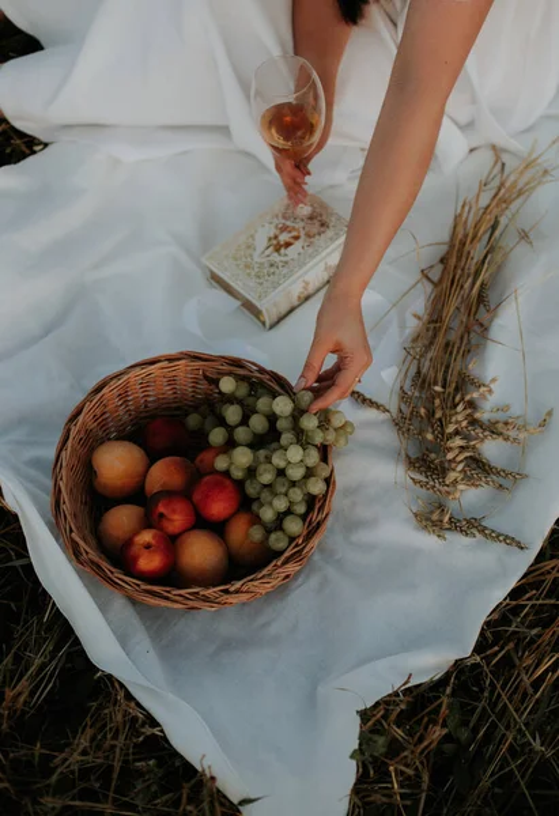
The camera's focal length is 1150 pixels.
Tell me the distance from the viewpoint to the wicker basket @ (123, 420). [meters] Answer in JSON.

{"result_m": 1.405}

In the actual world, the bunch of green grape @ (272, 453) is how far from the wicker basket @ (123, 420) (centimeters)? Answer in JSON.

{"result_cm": 22.5}

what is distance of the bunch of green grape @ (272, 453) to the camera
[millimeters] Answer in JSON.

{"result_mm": 1279}

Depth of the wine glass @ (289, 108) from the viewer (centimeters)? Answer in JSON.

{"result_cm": 139.1}

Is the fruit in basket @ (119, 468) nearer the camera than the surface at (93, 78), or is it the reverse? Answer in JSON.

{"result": "fruit in basket @ (119, 468)"}

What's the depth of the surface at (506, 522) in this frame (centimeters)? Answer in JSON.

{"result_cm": 138.5}

